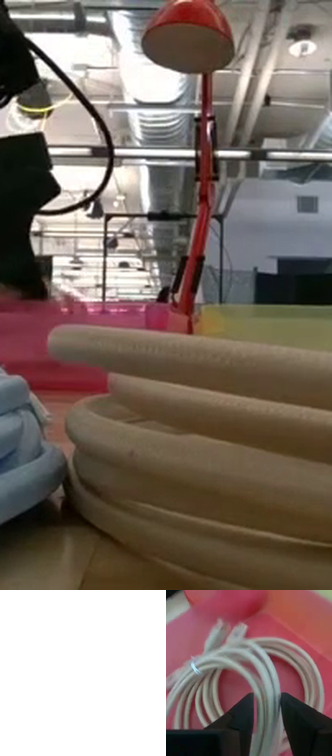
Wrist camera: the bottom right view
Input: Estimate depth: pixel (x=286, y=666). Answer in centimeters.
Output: 19.7 cm
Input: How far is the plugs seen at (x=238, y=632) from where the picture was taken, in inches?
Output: 8.3 in
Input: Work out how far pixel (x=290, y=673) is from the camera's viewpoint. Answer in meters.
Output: 0.193 m
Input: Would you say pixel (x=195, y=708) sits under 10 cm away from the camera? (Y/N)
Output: N
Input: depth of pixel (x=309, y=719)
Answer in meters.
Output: 0.065 m
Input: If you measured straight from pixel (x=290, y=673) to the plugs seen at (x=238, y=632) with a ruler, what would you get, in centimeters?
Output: 9.1 cm
